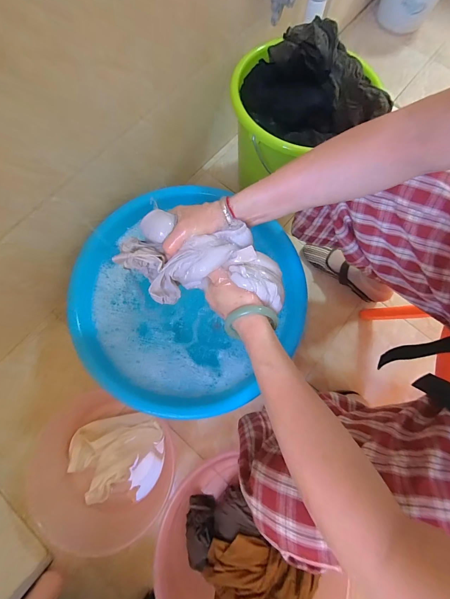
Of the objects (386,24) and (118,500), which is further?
(386,24)

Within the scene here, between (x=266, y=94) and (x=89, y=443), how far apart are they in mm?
816

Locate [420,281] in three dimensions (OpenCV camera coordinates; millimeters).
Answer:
(285, -29, 401)

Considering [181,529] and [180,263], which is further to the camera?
[181,529]

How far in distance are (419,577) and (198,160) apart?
0.86 meters

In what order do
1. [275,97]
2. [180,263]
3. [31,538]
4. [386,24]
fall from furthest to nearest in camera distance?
[386,24]
[31,538]
[275,97]
[180,263]

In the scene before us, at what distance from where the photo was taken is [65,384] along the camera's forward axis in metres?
0.71

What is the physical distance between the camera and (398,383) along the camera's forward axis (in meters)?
0.70

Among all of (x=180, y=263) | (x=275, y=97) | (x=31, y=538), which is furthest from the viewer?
(x=31, y=538)

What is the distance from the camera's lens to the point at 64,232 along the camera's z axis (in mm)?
564

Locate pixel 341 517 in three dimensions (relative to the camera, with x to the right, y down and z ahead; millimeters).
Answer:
(83, 155, 208)

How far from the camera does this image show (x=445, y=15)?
98.2cm

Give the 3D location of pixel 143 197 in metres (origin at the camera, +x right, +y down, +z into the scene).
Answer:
(-0.189, -0.240, 0.617)

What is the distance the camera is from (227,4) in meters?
0.49

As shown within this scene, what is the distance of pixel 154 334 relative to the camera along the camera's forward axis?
1.988ft

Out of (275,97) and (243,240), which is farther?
(275,97)

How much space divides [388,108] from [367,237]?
0.951 ft

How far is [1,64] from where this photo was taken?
0.30 metres

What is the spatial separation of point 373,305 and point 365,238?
39.9cm

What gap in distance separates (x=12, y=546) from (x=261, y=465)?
61.1cm

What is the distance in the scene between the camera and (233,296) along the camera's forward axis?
1.119ft

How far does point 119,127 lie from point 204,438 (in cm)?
69.9

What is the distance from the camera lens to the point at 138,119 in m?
0.52
